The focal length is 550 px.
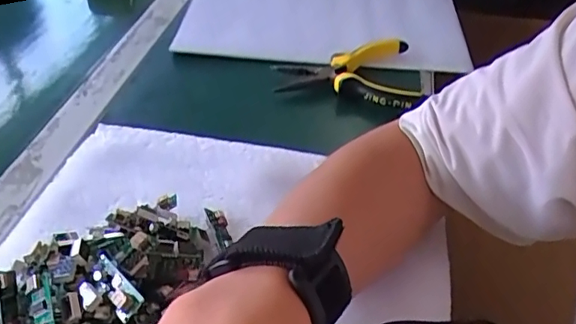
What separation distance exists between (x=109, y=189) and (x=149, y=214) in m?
0.077

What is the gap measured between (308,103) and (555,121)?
29.4 cm

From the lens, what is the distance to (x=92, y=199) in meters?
0.378

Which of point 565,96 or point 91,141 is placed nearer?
point 565,96

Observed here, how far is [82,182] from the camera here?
1.268 feet

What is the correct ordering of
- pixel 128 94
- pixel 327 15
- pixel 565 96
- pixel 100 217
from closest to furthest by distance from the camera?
pixel 565 96 < pixel 100 217 < pixel 128 94 < pixel 327 15

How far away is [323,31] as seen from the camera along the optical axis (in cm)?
71.9

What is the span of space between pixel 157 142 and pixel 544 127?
27.9 centimetres

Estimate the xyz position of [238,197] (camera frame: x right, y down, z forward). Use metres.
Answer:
(-0.034, 0.025, 0.383)

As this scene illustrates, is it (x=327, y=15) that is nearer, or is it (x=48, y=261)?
(x=48, y=261)

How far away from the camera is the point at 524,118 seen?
27.2 cm

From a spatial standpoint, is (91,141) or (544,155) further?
(91,141)

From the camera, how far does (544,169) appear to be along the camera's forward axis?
0.903 feet

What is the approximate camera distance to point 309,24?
0.713 m

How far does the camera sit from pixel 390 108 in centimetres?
50.4

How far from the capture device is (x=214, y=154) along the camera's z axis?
0.422 meters

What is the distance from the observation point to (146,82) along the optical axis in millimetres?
547

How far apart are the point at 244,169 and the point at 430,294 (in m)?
0.162

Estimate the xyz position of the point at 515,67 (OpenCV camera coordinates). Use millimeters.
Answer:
(117, -49, 282)

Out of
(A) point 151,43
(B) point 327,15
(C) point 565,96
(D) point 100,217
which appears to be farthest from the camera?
(B) point 327,15

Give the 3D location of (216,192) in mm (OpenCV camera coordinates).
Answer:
(-51, 22, 388)

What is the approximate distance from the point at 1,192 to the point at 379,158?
29.5cm

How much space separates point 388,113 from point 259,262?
0.321 m
